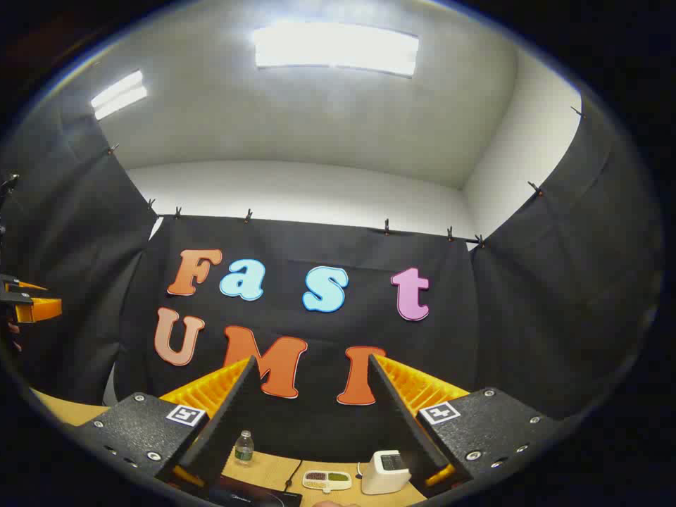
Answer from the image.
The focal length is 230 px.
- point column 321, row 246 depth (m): 1.030
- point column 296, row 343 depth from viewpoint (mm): 781
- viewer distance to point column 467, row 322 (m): 0.791
